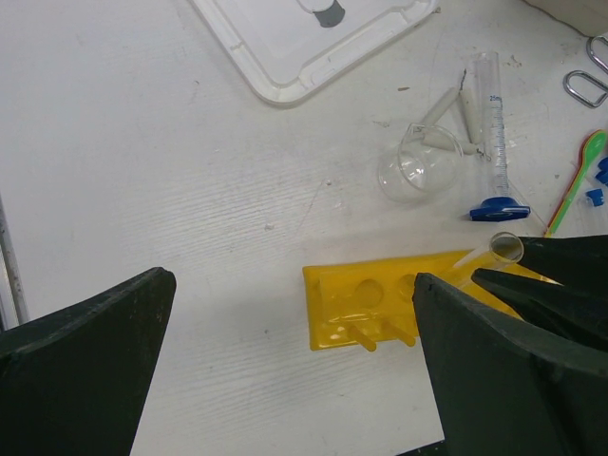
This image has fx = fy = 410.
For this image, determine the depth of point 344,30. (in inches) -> 16 inches from the camera.
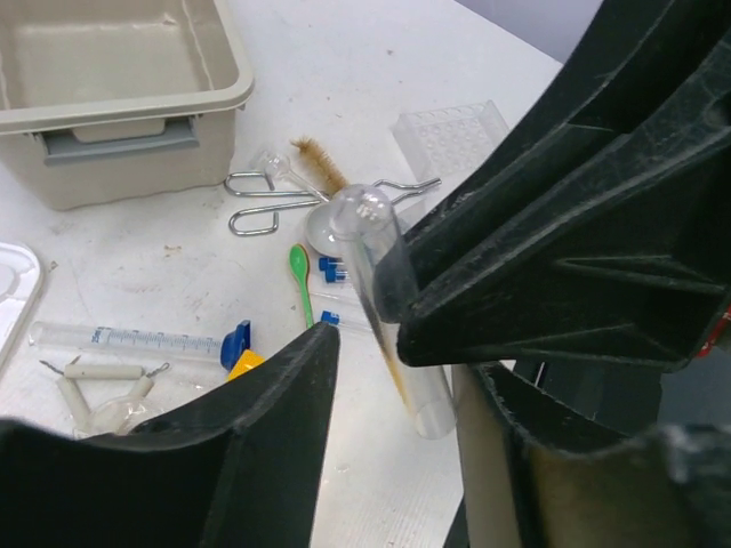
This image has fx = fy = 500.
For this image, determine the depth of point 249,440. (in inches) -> 3 inches from the camera.
